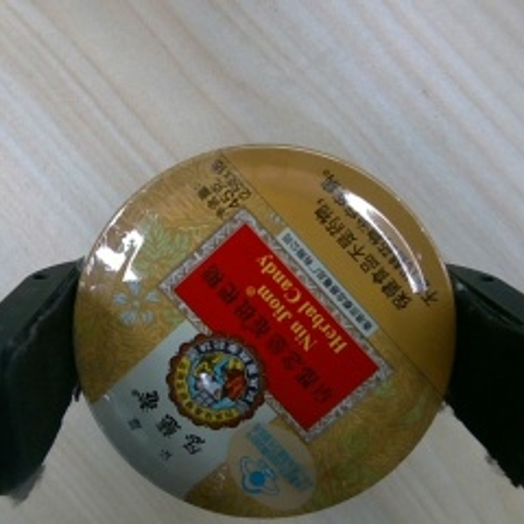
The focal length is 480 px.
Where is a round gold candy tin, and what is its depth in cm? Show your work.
Pixel: (265, 302)
Edges: (75, 331), (453, 331)
Span in the image = 453 − 75 = 378 px
Physical span ≈ 6.1 cm
Depth = focal length × physical span ÷ span in the image = 480 × 6.1 ÷ 378 = 7.7 cm
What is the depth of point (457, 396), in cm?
8.4
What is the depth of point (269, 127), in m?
0.140
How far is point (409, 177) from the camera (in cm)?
13.9
